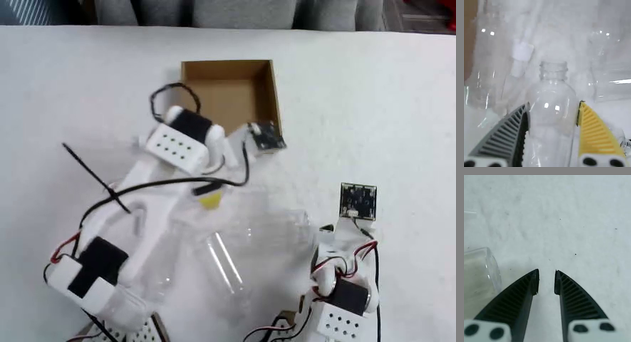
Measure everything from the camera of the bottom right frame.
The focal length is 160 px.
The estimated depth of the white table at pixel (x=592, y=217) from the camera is 17.0 cm.
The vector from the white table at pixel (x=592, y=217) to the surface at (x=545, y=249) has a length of 6.4 cm.
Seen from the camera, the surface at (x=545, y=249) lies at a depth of 15.7 cm.
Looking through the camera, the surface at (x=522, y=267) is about 15.2 cm away.
